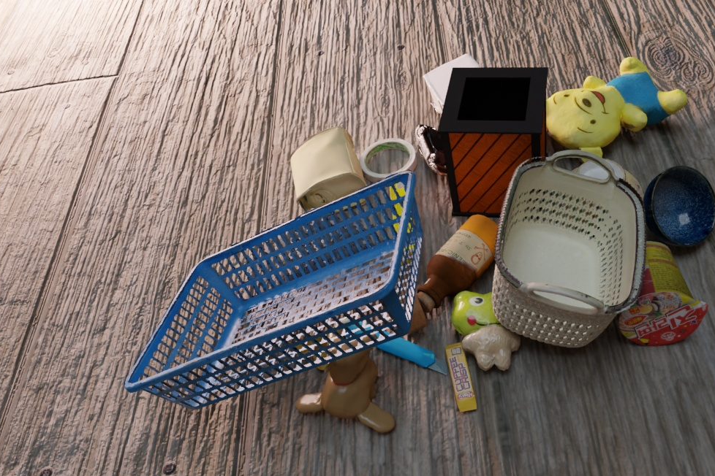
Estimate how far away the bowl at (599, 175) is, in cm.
99.6
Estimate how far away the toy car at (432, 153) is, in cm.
110.1
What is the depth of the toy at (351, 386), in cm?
83.1
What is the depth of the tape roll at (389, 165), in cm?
111.7
